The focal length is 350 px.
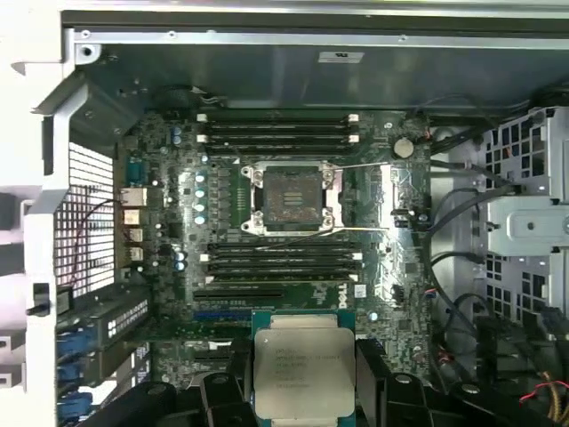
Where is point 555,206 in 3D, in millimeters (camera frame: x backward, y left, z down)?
(-284, -221, -9)

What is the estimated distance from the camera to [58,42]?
0.202 meters

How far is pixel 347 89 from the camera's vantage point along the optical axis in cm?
31.1

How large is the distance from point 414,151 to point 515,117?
105mm

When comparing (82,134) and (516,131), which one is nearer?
(82,134)

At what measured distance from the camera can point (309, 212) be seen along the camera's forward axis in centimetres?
35.6

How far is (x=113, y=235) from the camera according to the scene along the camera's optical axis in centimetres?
31.4

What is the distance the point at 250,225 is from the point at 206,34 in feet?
0.621

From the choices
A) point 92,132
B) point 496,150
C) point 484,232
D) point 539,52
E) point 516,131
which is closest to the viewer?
point 539,52

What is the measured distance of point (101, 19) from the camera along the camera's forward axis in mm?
203

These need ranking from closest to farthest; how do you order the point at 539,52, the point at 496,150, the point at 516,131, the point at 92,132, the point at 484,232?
the point at 539,52 < the point at 92,132 < the point at 484,232 < the point at 516,131 < the point at 496,150

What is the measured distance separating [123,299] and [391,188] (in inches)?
10.84

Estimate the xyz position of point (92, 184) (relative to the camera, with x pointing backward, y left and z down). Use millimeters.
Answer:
(-279, 153, -27)

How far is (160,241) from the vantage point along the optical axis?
1.152ft

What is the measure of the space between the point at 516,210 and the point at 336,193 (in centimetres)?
15.4

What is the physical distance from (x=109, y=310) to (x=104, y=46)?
0.603ft

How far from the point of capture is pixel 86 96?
21.8 cm

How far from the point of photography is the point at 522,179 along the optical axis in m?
0.317

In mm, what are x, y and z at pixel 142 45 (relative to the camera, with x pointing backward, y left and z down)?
(-211, 86, -104)

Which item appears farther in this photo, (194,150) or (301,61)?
(194,150)

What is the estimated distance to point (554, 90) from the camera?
0.999 feet

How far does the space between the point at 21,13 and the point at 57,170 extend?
0.296 feet
